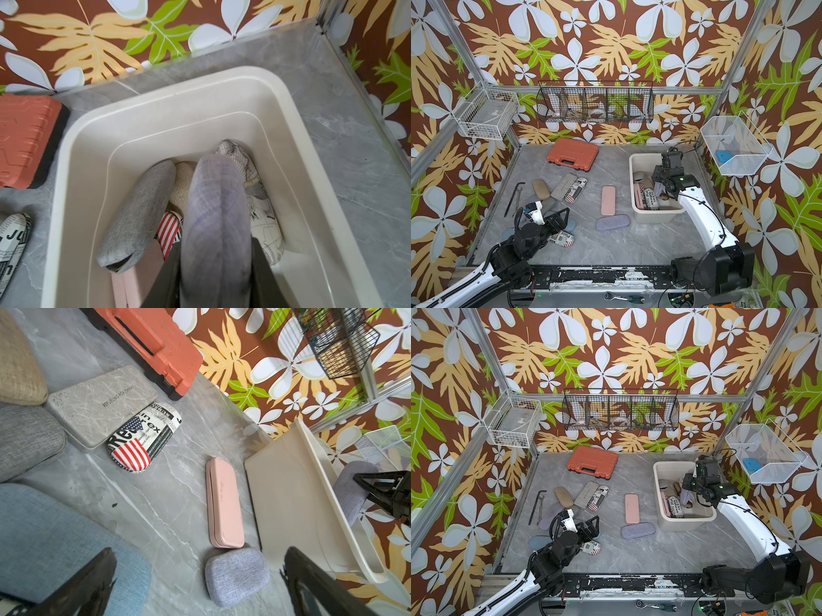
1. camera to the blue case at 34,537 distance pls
12.5 cm
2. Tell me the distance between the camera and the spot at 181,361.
36.8 cm
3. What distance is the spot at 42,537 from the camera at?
12.8 cm
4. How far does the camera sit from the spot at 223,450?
46.6 cm
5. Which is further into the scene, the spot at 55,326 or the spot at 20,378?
the spot at 55,326
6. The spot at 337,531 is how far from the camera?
30.0 cm
